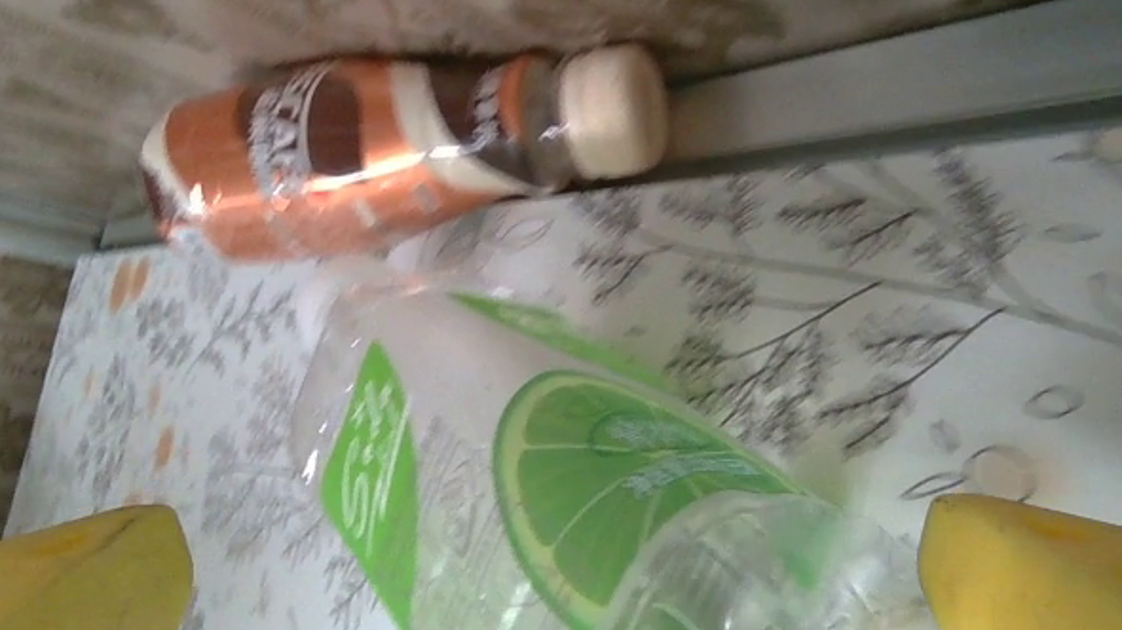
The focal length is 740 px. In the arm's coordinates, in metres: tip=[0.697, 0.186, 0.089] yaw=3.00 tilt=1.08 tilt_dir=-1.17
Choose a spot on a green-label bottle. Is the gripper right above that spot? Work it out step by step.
Green-label bottle: at (616, 518)
Where the gripper would land: (577, 535)
Gap right in the image: about 0.004 m
Gap up in the image: about 0.002 m
Image right, in the arm's axes = (cos(yaw), sin(yaw)) = (cos(3.00), sin(3.00)) = (-0.990, 0.141)
Image up, in the arm's axes = (-sin(yaw), cos(yaw)) = (-0.141, -0.990)
Move = gap right * image right + gap up * image up = 0.004 * (-0.990, 0.141) + 0.002 * (-0.141, -0.990) = (-0.004, -0.001) m
New position = tip + move = (0.697, 0.186) + (-0.004, -0.001) = (0.693, 0.185) m
Distance to move = sqrt((-0.004)^2 + (-0.001)^2) = 0.004 m
Lined up (within 0.02 m)? 0.004 < 0.02, so yes
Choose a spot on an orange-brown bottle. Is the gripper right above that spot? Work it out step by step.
Orange-brown bottle: at (352, 160)
Where the gripper would land: (577, 535)
Gap right in the image: about -0.089 m
Gap up in the image: about 0.100 m
Image right, in the arm's axes = (cos(yaw), sin(yaw)) = (cos(3.00), sin(3.00)) = (-0.990, 0.141)
Image up, in the arm's axes = (-sin(yaw), cos(yaw)) = (-0.141, -0.990)
Move = gap right * image right + gap up * image up = -0.089 * (-0.990, 0.141) + 0.100 * (-0.141, -0.990) = (0.074, -0.112) m
New position = tip + move = (0.697, 0.186) + (0.074, -0.112) = (0.771, 0.074) m
Distance to move = sqrt(0.074^2 + (-0.112)^2) = 0.134 m
Lined up (within 0.02 m)? 0.134 >= 0.02, so no
